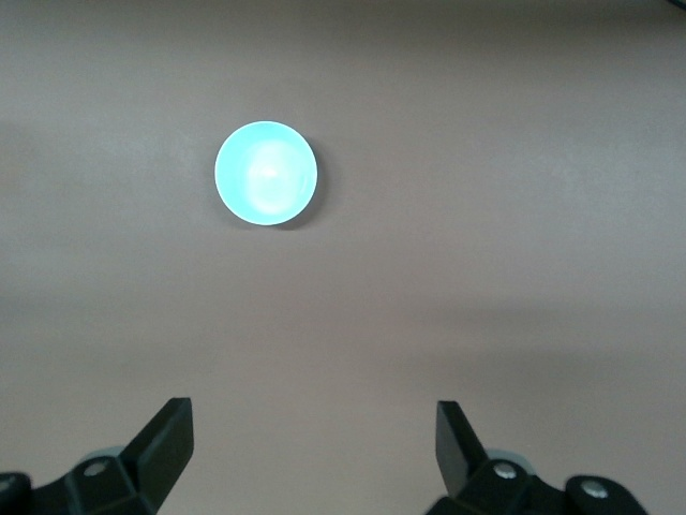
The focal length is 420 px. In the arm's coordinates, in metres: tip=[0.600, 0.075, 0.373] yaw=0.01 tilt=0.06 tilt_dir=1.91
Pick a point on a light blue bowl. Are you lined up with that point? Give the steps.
Light blue bowl: pixel (265, 166)
Spot straight below the gripper: (340, 287)
Gap right in the picture: about -0.091 m
Gap up in the picture: about 0.154 m
Picture right, in the arm's axes = (cos(yaw), sin(yaw)) = (cos(0.01), sin(0.01)) = (1.000, 0.010)
Picture up, in the arm's axes = (-sin(yaw), cos(yaw)) = (-0.010, 1.000)
Move = gap right * picture right + gap up * picture up = -0.091 * (1.000, 0.010) + 0.154 * (-0.010, 1.000) = (-0.093, 0.153) m
New position = tip + move = (0.600, 0.075) + (-0.093, 0.153) = (0.507, 0.228) m
Length of the move = sqrt((-0.093)^2 + 0.153^2) = 0.179 m
Lined up (within 0.02 m)? 0.179 >= 0.02, so no
